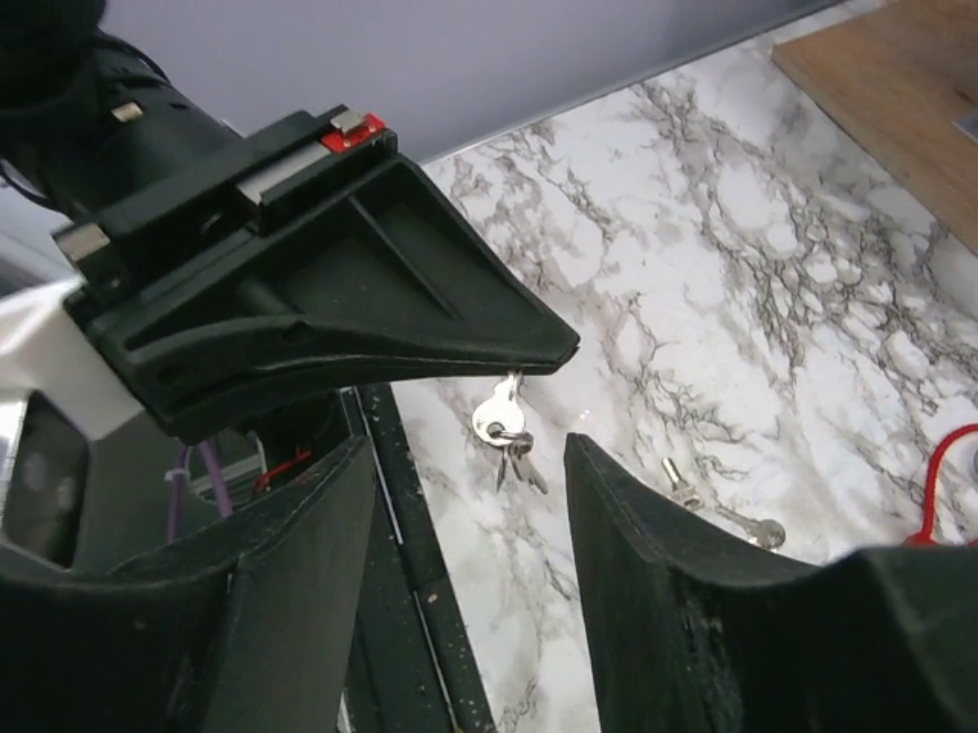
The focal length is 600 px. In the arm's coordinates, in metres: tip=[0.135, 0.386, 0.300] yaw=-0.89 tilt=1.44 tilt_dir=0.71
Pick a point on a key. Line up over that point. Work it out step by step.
Key: at (766, 533)
Spot straight below the gripper: (560, 631)
Offset right in the picture ≈ 0.138 m
Offset up in the picture ≈ 0.053 m
Picture right, in the arm's axes = (cos(yaw), sin(yaw)) = (cos(-0.89), sin(-0.89)) = (0.629, -0.777)
Picture up, in the arm's axes = (-sin(yaw), cos(yaw)) = (0.777, 0.629)
Move = offset right × picture right + offset up × picture up = 0.138 × (0.629, -0.777) + 0.053 × (0.777, 0.629) = (0.128, -0.074) m
New position = tip + move = (0.135, 0.386) + (0.128, -0.074) = (0.263, 0.312) m
Length of the move = √(0.128² + (-0.074)²) = 0.148 m
Lined up to begin with (within 0.02 m)? 0.148 ≥ 0.02, so no
